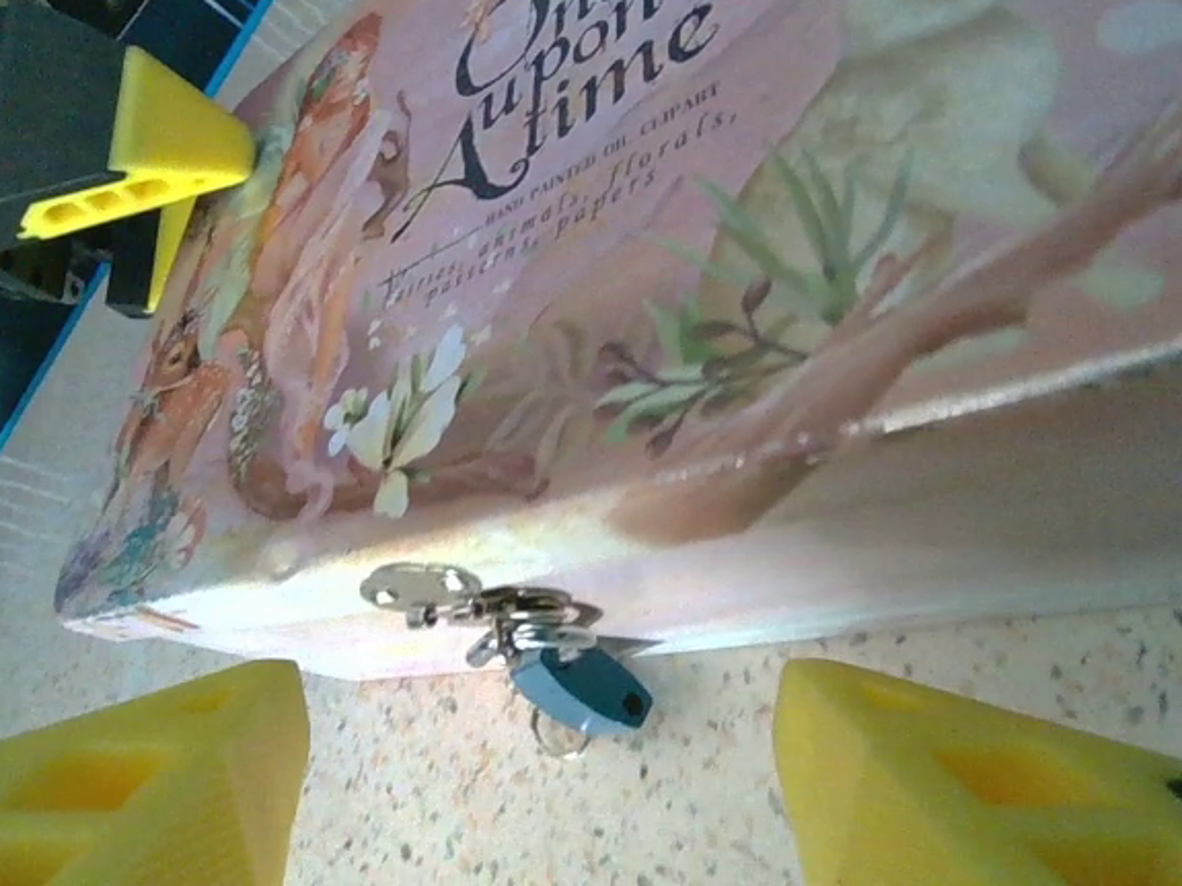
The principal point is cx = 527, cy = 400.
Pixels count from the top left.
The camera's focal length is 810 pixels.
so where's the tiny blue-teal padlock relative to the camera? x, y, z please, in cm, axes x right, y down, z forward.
(1.1, 5.7, 15.9)
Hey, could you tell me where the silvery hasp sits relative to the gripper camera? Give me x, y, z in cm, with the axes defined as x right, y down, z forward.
(-1.7, 3.1, 13.0)
